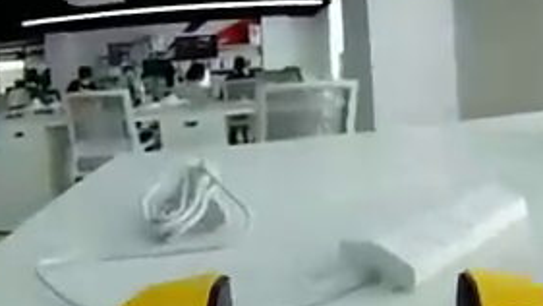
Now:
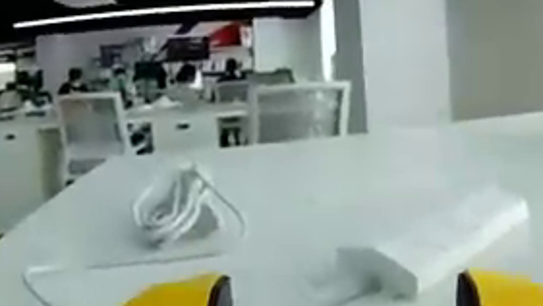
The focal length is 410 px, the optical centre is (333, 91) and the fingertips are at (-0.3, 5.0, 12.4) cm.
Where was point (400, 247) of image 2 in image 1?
[400, 240]
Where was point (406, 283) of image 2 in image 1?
[405, 276]
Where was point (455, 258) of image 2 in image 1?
[452, 252]
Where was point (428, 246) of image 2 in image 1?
[426, 240]
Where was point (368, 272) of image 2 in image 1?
[368, 265]
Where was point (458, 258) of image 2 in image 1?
[456, 252]
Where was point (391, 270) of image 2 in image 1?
[391, 264]
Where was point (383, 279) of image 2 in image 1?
[383, 272]
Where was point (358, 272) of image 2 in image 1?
[358, 264]
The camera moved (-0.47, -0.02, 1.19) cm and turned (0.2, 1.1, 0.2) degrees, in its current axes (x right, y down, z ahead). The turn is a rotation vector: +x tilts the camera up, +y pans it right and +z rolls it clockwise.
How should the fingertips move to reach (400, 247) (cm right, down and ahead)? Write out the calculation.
Match in image 1: (400, 240)
Lens distortion: small
Without the rotation = (400, 240) rotated by (-0.2, -1.1, -0.2) degrees = (393, 241)
Parallax in x = 393 − 400 = -7 px, too small to triangulate
Estimated depth ≈ 32.1 cm
Right of the camera ≈ 5.6 cm
Down from the camera ≈ 13.0 cm
Offset = (right, down, depth) − fingertips = (5.6, 13.0, 32.1) − (-0.3, 5.0, 12.4) = (5.9, 8.0, 19.7) cm
Between the fingers? no
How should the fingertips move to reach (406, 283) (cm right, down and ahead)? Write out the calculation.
Match in image 1: (405, 276)
Lens distortion: too large to triangulate
Estimated depth ≈ 29.1 cm
Right of the camera ≈ 5.7 cm
Down from the camera ≈ 15.0 cm
Offset = (right, down, depth) − fingertips = (5.7, 15.0, 29.1) − (-0.3, 5.0, 12.4) = (6.0, 10.0, 16.7) cm
Between the fingers? no
